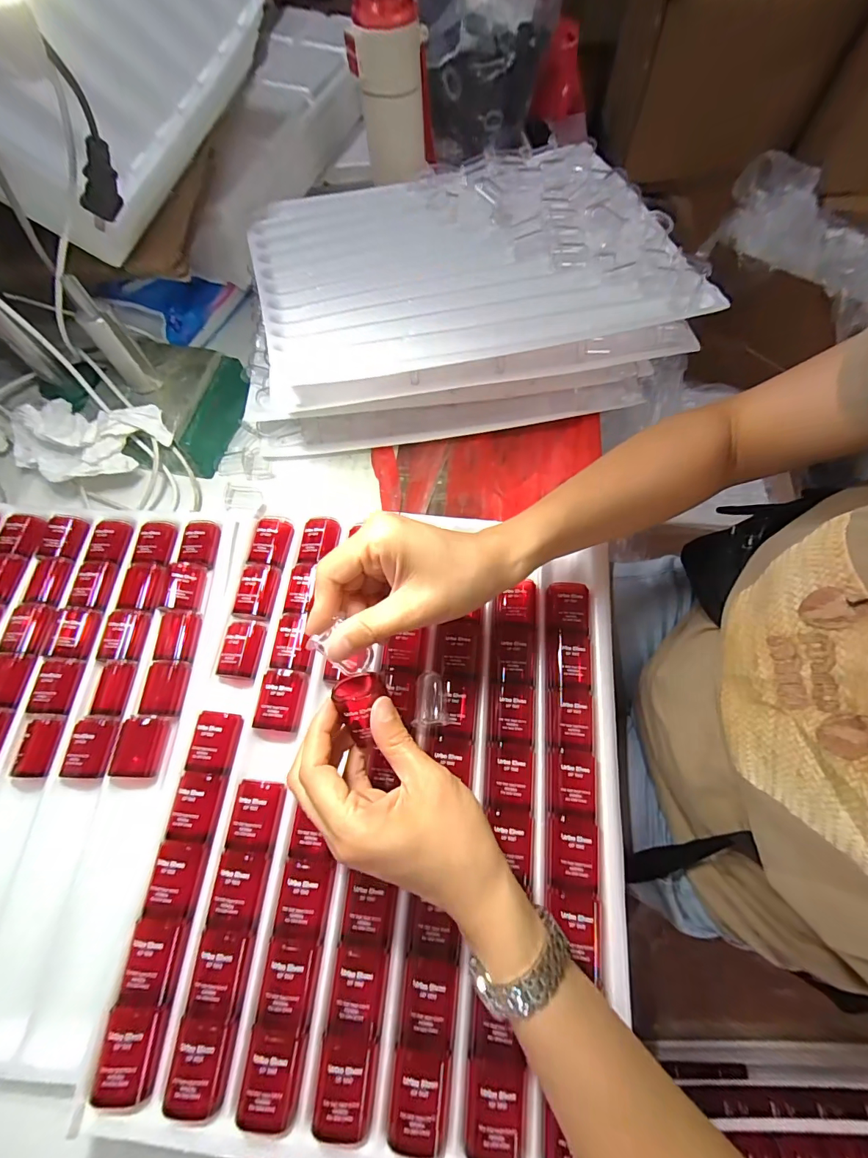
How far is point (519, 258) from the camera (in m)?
0.40
